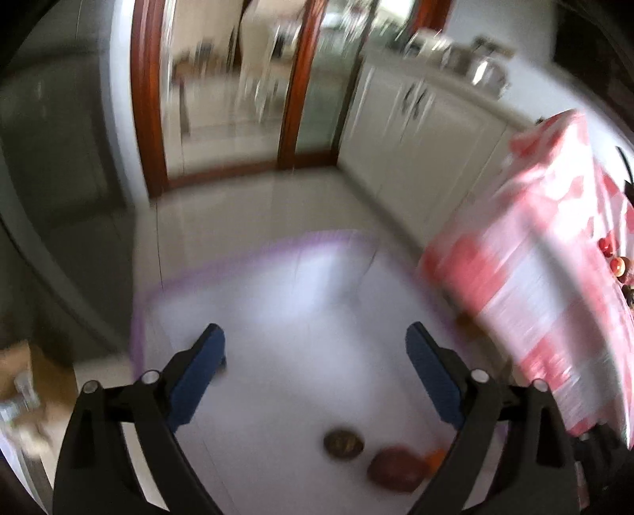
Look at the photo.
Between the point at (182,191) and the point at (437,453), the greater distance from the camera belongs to the point at (182,191).
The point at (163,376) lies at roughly 6.6cm from the camera.
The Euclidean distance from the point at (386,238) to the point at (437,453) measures 105.0cm.
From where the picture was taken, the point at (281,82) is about 107.5cm away.
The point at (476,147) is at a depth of 62.2cm.
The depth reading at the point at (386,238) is 116.8cm.
